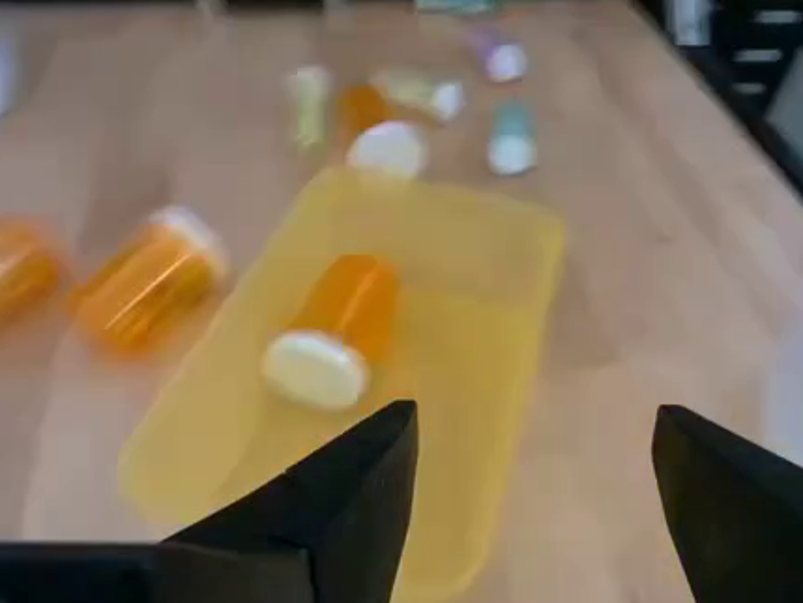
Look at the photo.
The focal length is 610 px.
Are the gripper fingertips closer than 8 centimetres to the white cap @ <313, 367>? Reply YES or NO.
NO
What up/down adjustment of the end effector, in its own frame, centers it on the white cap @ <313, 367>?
5.3 centimetres down
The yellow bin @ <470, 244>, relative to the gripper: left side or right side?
left
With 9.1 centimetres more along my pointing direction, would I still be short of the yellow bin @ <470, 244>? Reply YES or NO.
YES
